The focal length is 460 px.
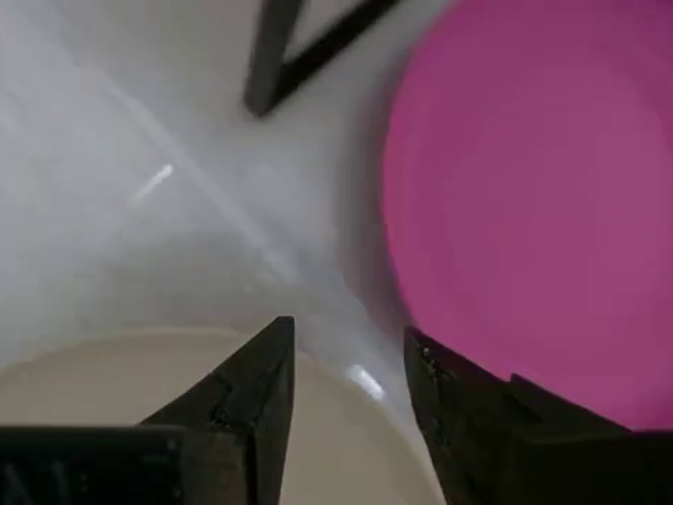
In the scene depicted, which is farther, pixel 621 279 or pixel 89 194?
pixel 621 279

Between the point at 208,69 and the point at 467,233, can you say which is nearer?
the point at 208,69

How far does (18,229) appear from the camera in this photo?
0.145 m

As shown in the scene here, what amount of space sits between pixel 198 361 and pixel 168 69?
4.23 inches

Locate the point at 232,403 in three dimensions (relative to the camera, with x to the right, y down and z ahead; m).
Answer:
(-0.015, 0.021, 0.064)

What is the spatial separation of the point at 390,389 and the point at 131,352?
4.11 inches

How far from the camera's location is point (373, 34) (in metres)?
0.185

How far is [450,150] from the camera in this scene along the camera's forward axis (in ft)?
0.639

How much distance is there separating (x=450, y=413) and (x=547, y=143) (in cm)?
16.8

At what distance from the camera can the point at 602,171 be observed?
220 mm

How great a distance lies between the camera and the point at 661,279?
0.232 m

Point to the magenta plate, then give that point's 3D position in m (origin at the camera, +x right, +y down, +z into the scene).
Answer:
(564, 211), at (0.103, -0.019, 0.214)

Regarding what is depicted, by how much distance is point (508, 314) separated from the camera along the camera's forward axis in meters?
0.207

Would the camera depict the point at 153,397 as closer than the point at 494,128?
Yes

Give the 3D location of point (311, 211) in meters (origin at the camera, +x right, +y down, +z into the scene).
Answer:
(-0.010, -0.016, 0.179)

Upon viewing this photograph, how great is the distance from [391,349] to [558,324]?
0.082 m

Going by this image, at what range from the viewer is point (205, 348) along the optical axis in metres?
0.167

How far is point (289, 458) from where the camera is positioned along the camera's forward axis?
0.587 feet
